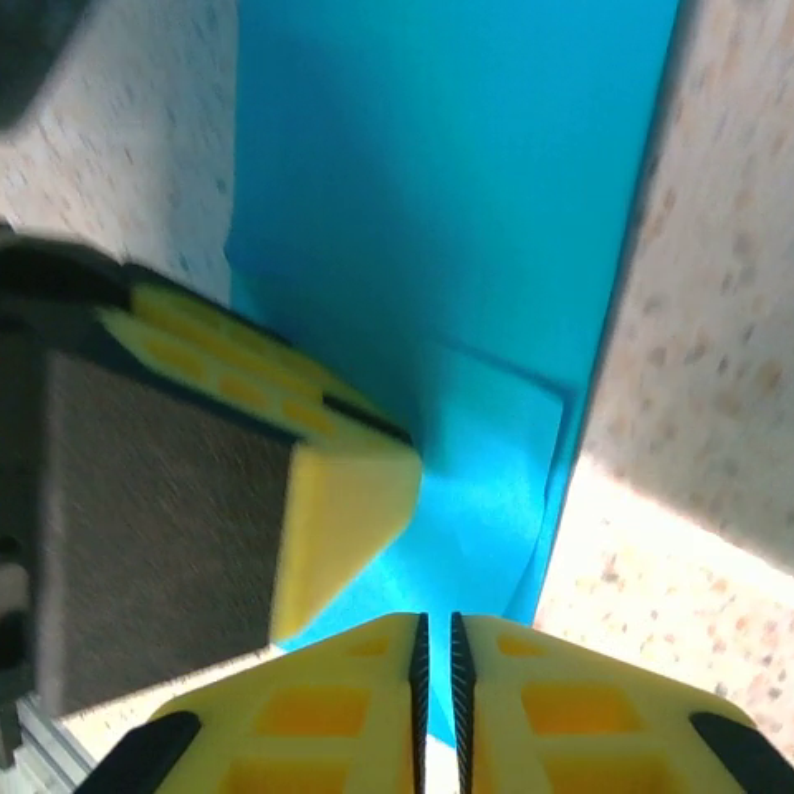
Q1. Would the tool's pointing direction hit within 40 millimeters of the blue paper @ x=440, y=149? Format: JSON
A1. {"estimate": false}

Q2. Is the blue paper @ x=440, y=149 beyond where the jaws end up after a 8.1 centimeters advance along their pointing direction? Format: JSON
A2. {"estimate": false}

